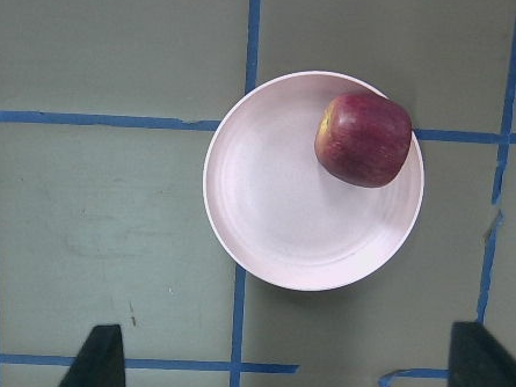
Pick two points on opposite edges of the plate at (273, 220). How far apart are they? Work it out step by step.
Physical size ≈ 19.8 cm
Edges: (244, 96), (378, 267)
Size in the image = sqrt((378 - 244)^2 + (267 - 96)^2) = 217 px
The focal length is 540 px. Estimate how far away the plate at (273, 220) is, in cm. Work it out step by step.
Distance = focal length * physical size / size in the image = 540 * 19.8 / 217 = 49.3 cm
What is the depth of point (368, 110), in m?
0.429
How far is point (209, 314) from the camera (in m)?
0.529
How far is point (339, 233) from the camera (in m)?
0.513
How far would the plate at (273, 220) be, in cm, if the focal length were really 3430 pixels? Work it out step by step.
Distance = focal length * physical size / size in the image = 3430 * 19.8 / 217 = 313.0 cm
